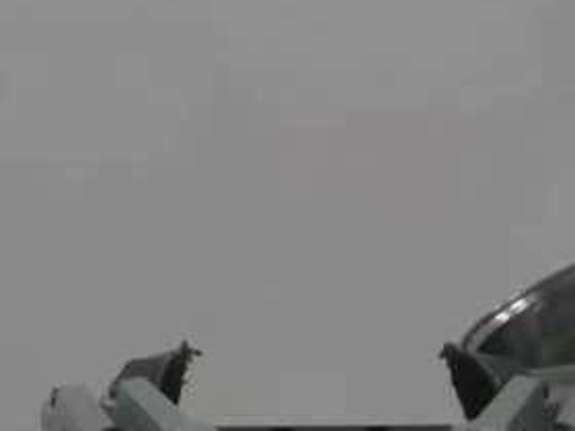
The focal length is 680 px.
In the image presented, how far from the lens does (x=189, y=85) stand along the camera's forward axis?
67.1 cm

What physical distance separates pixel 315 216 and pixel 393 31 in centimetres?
20.4

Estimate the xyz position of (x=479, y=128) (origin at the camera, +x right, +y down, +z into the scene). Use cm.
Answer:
(19.6, -8.9, 68.9)

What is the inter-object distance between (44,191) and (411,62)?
0.387 metres

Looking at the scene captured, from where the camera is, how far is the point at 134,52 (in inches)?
26.07

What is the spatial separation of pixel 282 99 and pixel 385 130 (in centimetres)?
10.9

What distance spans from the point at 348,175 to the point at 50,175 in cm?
29.3

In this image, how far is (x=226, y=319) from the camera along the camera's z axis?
0.680 meters

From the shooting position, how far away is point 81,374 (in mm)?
654

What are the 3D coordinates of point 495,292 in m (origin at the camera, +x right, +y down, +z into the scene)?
(0.212, 0.078, 0.690)

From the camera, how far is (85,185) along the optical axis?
65.8cm

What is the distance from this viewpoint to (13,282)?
2.127 feet

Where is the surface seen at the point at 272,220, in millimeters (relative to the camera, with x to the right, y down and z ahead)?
(-16, 5, 683)

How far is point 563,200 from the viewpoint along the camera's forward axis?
0.698 meters

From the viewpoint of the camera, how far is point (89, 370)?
2.162 ft

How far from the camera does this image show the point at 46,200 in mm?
652

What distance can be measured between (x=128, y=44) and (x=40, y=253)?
22.2 centimetres

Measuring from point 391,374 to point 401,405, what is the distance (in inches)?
1.25
